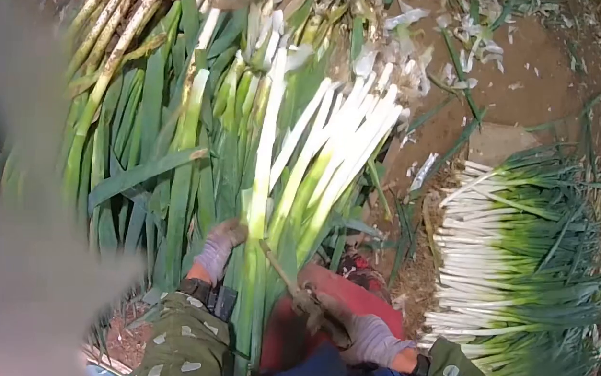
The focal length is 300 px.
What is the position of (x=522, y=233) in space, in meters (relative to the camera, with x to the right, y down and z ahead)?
(0.990, 0.193, 1.021)

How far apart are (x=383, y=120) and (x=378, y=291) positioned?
441 mm

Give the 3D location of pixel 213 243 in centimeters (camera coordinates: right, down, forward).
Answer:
(-14.1, 9.0, 45.9)

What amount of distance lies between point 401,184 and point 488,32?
0.869 metres

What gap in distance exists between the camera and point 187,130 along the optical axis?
1.564 ft

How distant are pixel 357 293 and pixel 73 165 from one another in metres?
0.657

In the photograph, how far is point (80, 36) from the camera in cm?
39.3

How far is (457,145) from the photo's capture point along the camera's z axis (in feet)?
3.738

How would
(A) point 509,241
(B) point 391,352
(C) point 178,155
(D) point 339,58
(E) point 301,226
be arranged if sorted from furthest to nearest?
(A) point 509,241
(D) point 339,58
(E) point 301,226
(C) point 178,155
(B) point 391,352

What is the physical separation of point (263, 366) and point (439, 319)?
88.4 centimetres

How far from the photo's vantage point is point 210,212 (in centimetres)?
55.5

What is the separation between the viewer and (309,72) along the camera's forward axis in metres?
0.624

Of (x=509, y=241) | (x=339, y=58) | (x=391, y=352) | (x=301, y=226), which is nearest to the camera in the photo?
(x=391, y=352)

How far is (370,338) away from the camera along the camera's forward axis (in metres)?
0.378

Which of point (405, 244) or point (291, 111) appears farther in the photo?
point (405, 244)

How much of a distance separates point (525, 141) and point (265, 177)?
4.474 ft

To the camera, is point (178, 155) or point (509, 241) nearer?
point (178, 155)

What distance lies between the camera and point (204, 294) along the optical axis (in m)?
0.410

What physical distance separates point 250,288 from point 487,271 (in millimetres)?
1013

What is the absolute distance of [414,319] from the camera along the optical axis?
3.379 feet

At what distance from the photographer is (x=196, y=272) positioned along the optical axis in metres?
0.426

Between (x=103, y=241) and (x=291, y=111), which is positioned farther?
(x=291, y=111)

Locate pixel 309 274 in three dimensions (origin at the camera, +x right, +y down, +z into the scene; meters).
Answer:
(0.021, 0.194, 0.645)
